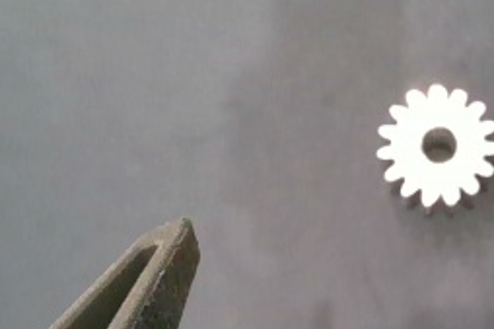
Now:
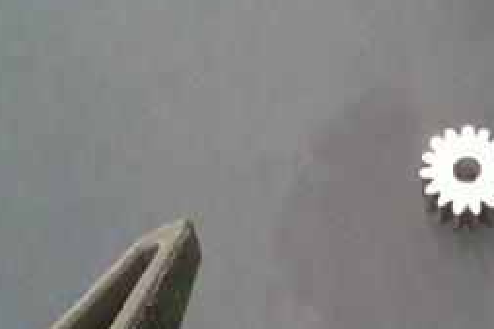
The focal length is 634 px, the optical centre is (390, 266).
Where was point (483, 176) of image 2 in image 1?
[459, 152]
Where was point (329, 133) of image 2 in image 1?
[261, 94]
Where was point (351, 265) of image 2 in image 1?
[299, 265]
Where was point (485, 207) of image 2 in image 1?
[463, 195]
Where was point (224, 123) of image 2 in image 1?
[126, 87]
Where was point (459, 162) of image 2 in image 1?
[429, 135]
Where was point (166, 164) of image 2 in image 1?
[58, 145]
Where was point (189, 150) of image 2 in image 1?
[85, 126]
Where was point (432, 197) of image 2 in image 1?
[395, 185]
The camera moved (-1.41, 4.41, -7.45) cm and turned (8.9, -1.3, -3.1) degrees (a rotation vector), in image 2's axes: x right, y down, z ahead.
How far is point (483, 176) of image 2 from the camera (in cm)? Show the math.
Match in image 1: (459, 152)
Lens distortion: small
Corrected for the turn = (459, 152) rotated by (-8.9, 1.3, 3.1) degrees = (476, 256)
Parallax in y = 256 - 176 = 80 px
Pixels from centre = 256 - 266 = -10 px
Depth = (focal length * move down - pixels from centre * move ahead) / parallax = (634 * 4.41 - (-10) * (-7.45)) / 80 = (2795.94 - 74.5) / 80 = 2721.44 / 80 = 34.0 cm
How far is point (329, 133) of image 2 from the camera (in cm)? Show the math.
Match in image 1: (261, 94)
Lens distortion: small
Corrected for the turn = (261, 94) rotated by (-8.9, 1.3, 3.1) degrees = (286, 191)
Parallax in y = 191 - 133 = 58 px
Pixels from centre = 191 - 266 = -75 px
Depth = (focal length * move down - pixels from centre * move ahead) / parallax = (634 * 4.41 - (-75) * (-7.45)) / 58 = (2795.94 - 558.75) / 58 = 2237.19 / 58 = 38.6 cm
